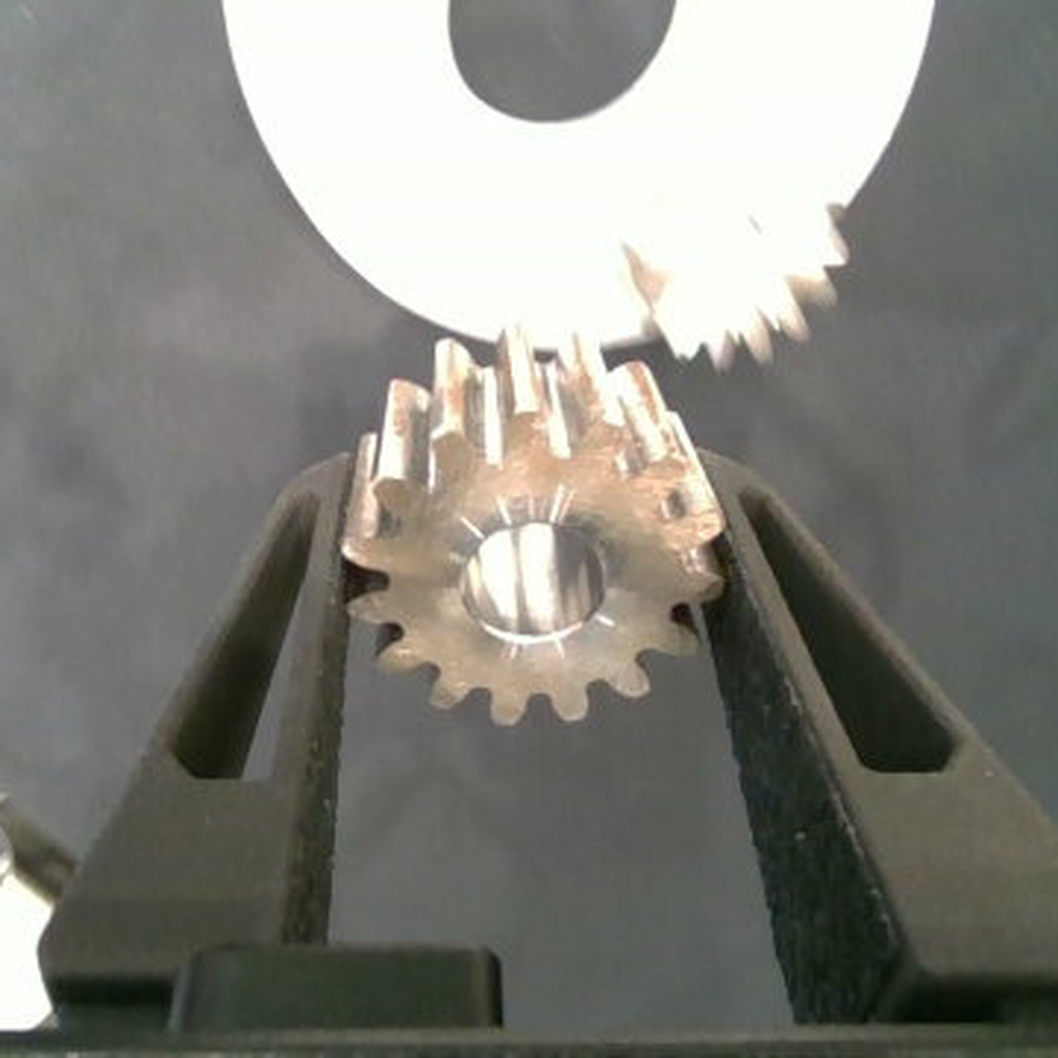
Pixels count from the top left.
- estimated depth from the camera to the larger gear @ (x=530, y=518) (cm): 10.2
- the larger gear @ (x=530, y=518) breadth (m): 0.040
